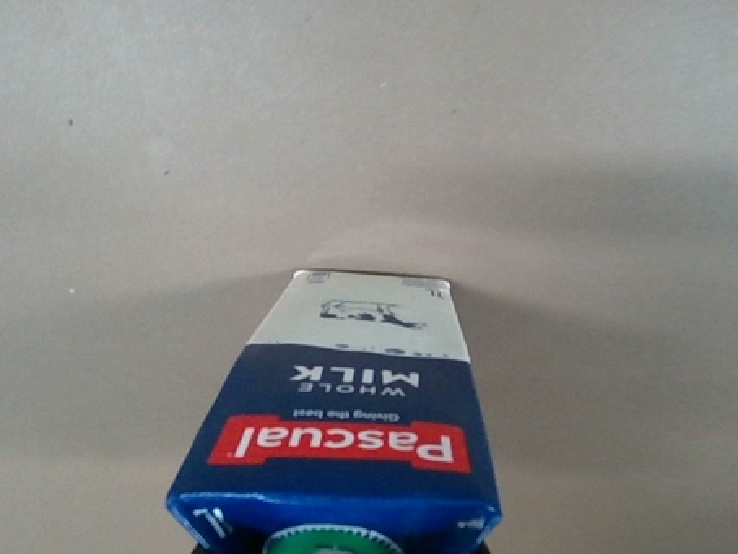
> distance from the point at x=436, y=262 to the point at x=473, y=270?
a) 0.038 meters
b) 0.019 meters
b) 0.019 meters
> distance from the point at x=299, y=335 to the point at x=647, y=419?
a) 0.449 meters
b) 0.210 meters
b) 0.210 meters
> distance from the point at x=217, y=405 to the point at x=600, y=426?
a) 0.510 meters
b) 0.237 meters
b) 0.237 meters
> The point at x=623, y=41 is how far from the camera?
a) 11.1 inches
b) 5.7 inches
a) 11.1 inches
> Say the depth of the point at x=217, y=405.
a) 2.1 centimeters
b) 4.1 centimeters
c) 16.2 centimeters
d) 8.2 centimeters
c) 16.2 centimeters
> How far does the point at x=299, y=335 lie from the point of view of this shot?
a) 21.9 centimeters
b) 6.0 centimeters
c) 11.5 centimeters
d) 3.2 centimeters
a) 21.9 centimeters
